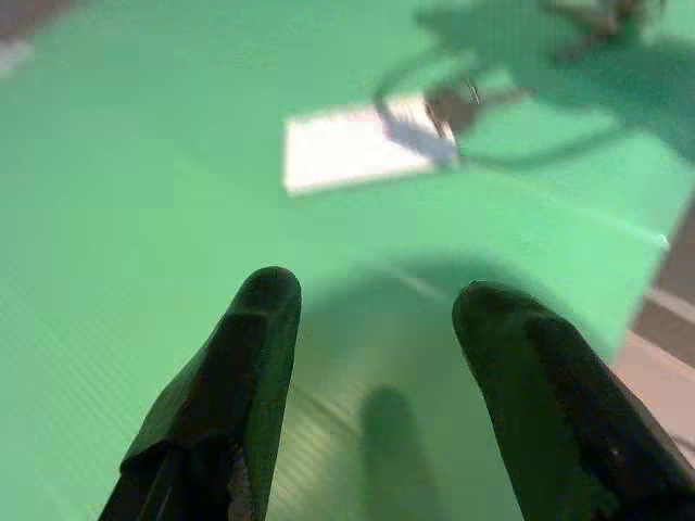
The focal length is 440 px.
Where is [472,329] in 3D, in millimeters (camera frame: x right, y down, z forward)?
(26, 15, 94)

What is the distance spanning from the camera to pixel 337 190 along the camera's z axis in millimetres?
198

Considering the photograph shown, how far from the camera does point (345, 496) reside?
0.136m

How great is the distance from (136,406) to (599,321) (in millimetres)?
172

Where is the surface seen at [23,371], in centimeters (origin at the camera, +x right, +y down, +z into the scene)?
(-13.5, 4.6, 18.1)

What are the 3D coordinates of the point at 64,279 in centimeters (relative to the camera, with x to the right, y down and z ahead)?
(-13.3, 0.9, 20.3)

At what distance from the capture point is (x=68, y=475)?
0.505 ft

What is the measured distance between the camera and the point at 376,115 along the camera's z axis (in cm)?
21.4

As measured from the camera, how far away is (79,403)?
16.8 centimetres

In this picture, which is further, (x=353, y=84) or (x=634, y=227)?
(x=353, y=84)

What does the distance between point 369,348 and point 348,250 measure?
43 millimetres

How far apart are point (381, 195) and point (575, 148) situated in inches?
3.41

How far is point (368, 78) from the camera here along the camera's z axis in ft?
0.745

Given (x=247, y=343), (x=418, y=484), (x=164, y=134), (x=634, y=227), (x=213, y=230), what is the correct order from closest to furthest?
(x=247, y=343)
(x=418, y=484)
(x=634, y=227)
(x=213, y=230)
(x=164, y=134)

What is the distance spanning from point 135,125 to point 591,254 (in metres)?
0.243

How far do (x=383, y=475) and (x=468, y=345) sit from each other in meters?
0.065

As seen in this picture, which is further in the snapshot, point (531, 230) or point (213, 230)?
point (213, 230)

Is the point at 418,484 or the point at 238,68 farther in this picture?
the point at 238,68

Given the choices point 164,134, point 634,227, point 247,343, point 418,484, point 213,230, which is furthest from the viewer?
point 164,134

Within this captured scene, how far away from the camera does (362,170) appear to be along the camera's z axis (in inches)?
7.88

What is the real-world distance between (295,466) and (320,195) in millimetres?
112

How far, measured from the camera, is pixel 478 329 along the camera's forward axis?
0.091 meters

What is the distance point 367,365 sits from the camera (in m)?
0.155
